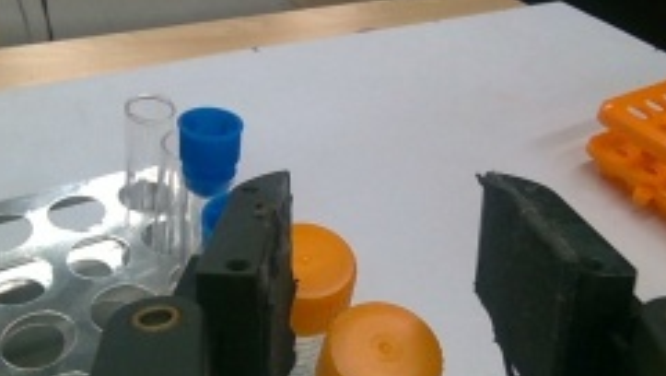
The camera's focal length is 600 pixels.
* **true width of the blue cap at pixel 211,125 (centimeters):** 1.4
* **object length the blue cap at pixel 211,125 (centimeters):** 2.2
